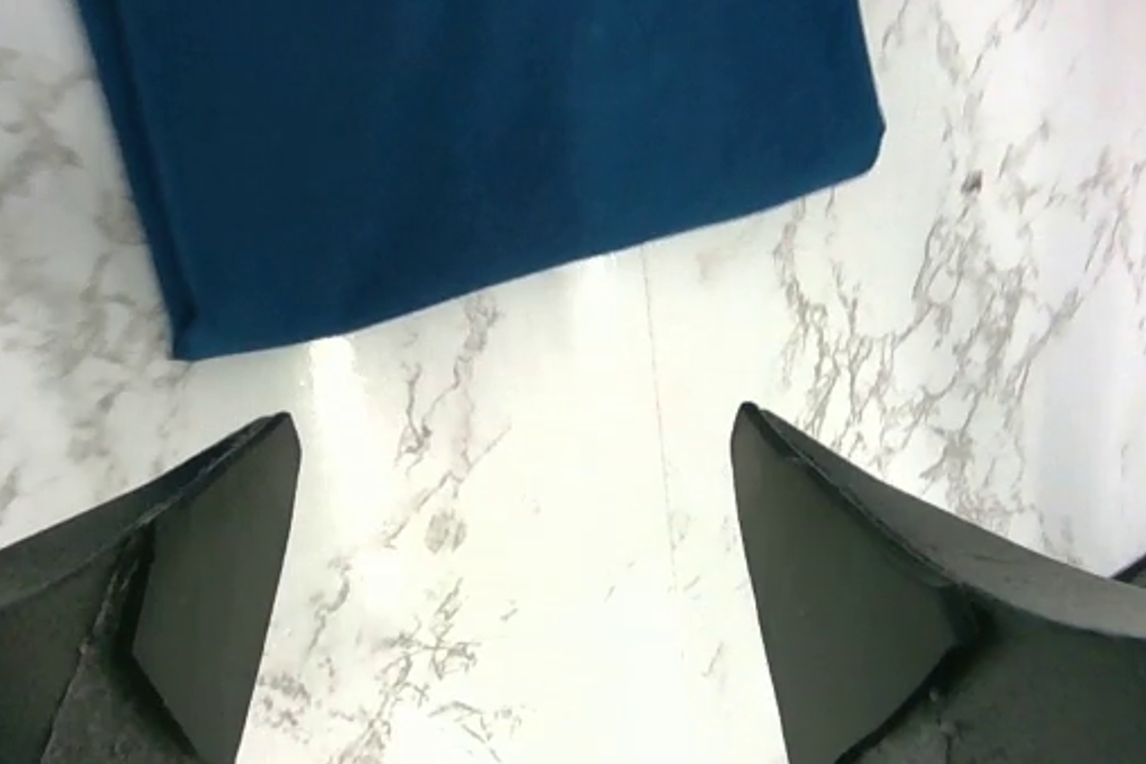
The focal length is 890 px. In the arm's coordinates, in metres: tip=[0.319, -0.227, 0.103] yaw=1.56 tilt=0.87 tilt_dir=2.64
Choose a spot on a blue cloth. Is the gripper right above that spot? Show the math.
Blue cloth: pixel (441, 39)
Spot straight below the gripper: (340, 355)
Gap right in the image ≈ 0.024 m
Gap up in the image ≈ 0.079 m
Image right, in the arm's axes = (cos(yaw), sin(yaw)) = (cos(1.56), sin(1.56)) = (0.011, 1.000)
Image up, in the arm's axes = (-sin(yaw), cos(yaw)) = (-1.000, 0.011)
Move = gap right × image right + gap up × image up = 0.024 × (0.011, 1.000) + 0.079 × (-1.000, 0.011) = (-0.079, 0.025) m
Target = tip + move = (0.319, -0.227) + (-0.079, 0.025) = (0.240, -0.202) m
Distance to move = √((-0.079)² + 0.025²) = 0.083 m
Lined up (within 0.02 m)? 0.083 ≥ 0.02, so no
